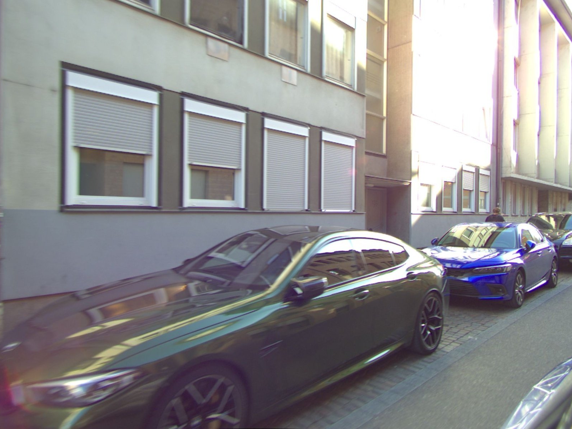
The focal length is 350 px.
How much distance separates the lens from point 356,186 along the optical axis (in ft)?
27.4

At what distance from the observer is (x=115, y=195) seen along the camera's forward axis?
4676 millimetres

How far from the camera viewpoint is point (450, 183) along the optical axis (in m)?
12.7

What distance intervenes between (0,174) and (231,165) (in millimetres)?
3176

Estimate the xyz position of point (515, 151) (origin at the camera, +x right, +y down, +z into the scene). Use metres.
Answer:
(10.09, -2.68, 16.47)

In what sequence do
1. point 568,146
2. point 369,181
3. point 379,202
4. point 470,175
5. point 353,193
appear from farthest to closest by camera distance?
point 568,146 → point 470,175 → point 379,202 → point 369,181 → point 353,193

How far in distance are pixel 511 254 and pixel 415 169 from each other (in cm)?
429

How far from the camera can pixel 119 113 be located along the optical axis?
4612 millimetres

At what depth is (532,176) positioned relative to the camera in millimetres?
16935

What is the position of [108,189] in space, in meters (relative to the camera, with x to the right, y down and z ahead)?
(-2.39, -0.32, 4.59)

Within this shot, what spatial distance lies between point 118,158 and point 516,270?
6418mm

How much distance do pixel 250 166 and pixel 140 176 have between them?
6.31ft

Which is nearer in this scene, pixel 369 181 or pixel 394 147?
pixel 369 181

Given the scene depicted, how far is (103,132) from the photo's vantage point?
175 inches

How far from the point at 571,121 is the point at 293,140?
23.3m

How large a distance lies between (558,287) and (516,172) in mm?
8862

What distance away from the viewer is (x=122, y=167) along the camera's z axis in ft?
15.5

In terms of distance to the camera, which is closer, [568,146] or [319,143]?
[319,143]

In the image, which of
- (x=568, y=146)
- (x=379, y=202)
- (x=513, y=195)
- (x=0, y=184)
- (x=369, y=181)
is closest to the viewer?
(x=0, y=184)

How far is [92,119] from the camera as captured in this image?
4.39m

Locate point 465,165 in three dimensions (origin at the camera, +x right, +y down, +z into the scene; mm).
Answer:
(6185, -1633, 12804)

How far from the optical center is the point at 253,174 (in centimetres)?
622

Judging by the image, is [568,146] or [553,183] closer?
[553,183]
